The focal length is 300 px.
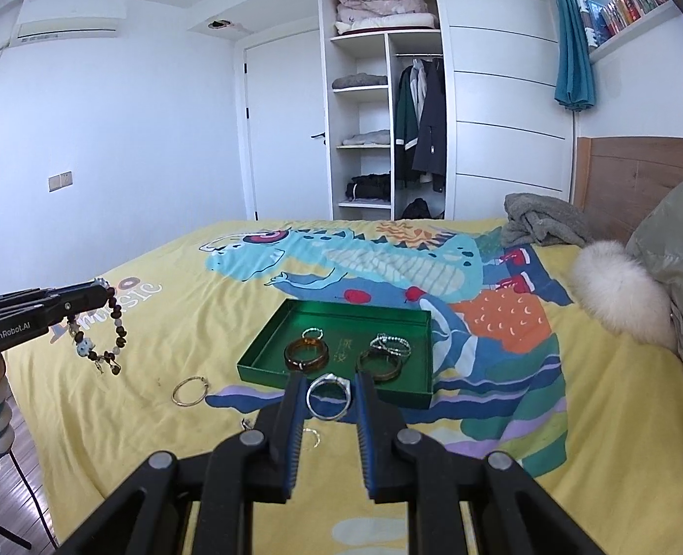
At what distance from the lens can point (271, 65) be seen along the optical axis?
213.8cm

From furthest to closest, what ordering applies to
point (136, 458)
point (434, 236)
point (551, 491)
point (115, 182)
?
point (115, 182)
point (434, 236)
point (136, 458)
point (551, 491)

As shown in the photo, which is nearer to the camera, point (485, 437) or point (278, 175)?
point (485, 437)

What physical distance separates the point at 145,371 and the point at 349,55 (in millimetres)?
2234

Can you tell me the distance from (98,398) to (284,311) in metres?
0.422

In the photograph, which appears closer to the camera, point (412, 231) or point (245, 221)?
point (412, 231)

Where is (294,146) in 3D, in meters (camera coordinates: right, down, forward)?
(-0.397, -1.128, 2.407)

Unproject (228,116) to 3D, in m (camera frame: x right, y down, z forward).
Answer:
(-1.016, -1.506, 2.363)

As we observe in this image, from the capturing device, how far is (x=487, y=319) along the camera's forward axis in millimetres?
554

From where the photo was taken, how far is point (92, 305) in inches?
6.74

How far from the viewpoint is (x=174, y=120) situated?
1.845m

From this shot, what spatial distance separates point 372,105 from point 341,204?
2.868 ft

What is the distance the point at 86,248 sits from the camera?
4.530 feet

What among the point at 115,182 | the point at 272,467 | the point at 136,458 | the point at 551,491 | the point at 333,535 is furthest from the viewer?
the point at 115,182

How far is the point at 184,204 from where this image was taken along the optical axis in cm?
212.0

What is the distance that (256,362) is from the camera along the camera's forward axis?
495 millimetres

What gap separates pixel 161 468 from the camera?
5.5 cm

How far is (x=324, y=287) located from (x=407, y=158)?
1260 millimetres

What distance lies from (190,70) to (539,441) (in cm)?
286.9

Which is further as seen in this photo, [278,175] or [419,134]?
[278,175]

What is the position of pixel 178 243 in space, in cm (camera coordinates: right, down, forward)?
(-74.8, -16.7, 124.9)

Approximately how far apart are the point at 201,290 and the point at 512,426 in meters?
0.766

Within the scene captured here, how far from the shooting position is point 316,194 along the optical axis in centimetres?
250.5
